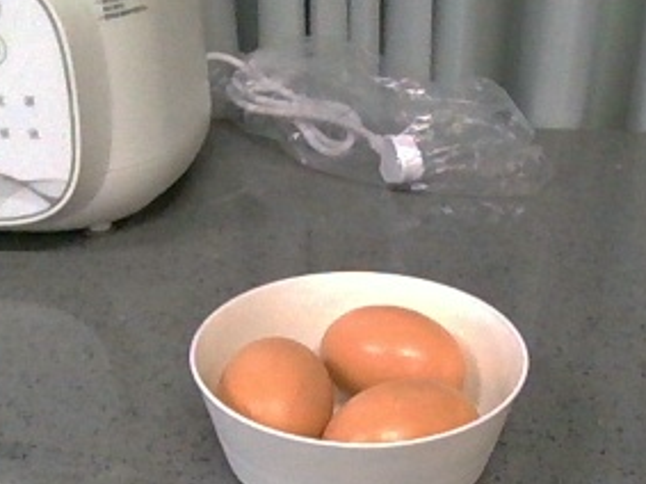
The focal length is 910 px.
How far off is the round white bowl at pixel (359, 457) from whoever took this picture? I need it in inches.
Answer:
10.6 in
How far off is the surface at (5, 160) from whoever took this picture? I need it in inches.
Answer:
18.5 in
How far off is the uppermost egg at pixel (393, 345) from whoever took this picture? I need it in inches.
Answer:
13.3 in
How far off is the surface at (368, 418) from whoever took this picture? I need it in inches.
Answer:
11.3 in
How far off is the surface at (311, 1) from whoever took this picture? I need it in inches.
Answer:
27.8 in
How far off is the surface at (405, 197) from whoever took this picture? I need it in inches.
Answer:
22.9 in
